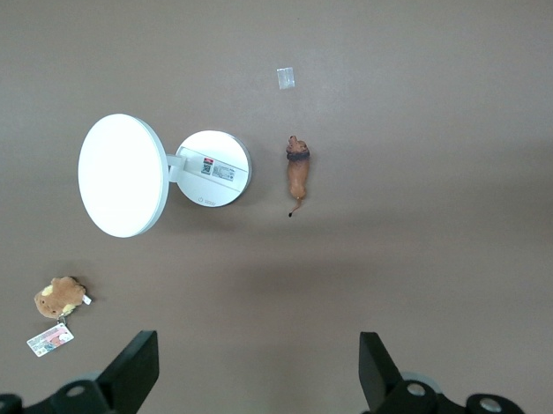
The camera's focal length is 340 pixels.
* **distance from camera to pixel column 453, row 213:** 539 millimetres
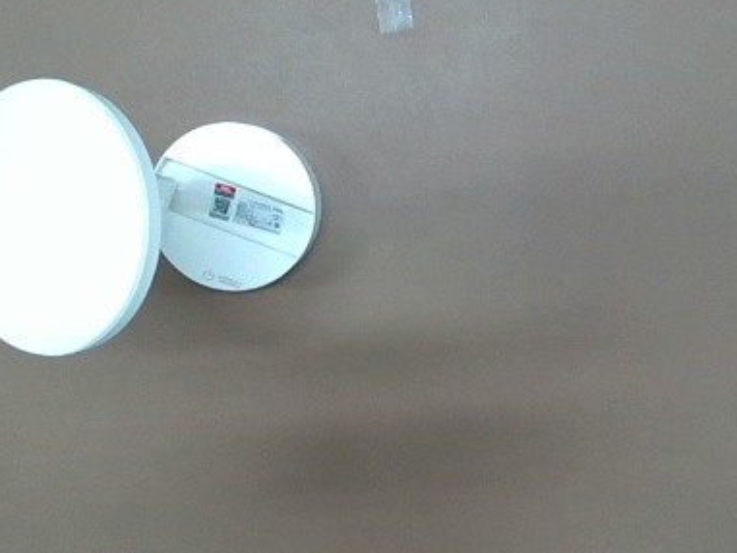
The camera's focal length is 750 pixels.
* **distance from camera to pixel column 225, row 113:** 548 millimetres
